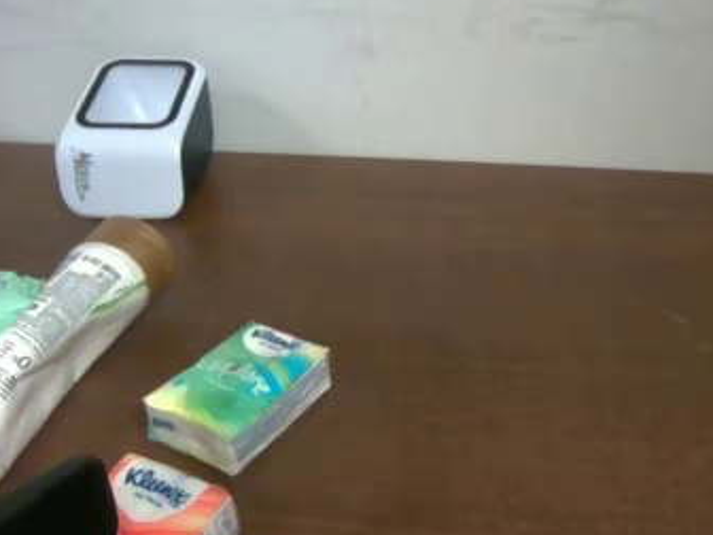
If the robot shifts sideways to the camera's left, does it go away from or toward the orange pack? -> toward
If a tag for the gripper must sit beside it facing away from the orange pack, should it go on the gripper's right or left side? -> right
